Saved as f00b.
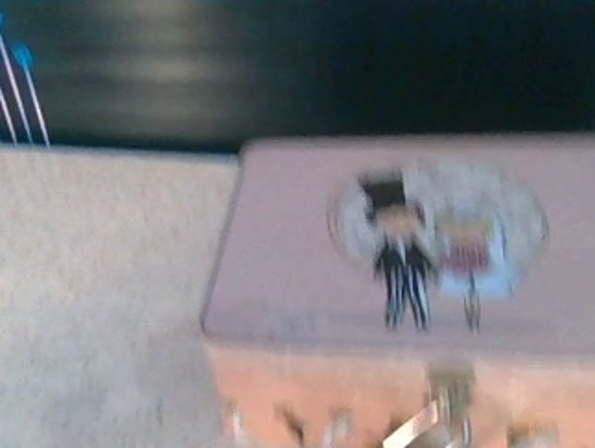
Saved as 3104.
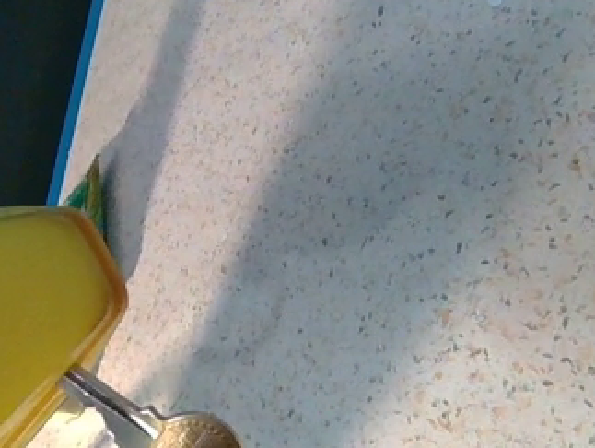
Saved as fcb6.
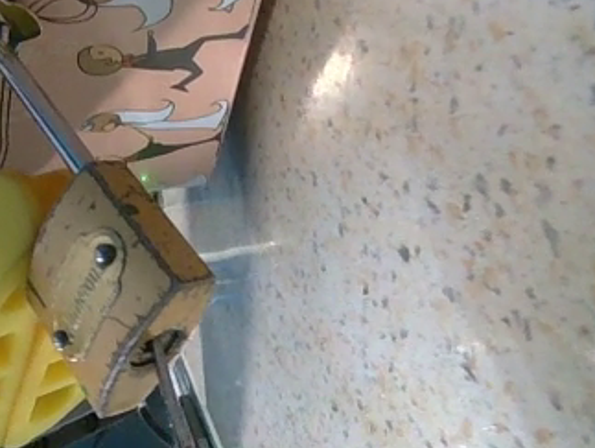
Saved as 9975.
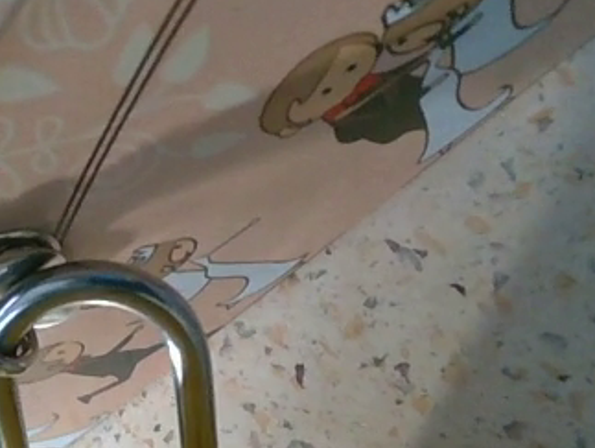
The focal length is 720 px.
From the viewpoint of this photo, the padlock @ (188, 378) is 0.082 meters away.
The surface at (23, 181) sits 0.066 meters from the camera.
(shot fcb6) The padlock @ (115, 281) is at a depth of 0.101 meters.
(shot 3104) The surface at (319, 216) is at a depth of 0.326 meters.
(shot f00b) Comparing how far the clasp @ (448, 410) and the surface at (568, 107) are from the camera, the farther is the surface at (568, 107).
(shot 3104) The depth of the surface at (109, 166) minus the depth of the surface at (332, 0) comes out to 0.188 meters.
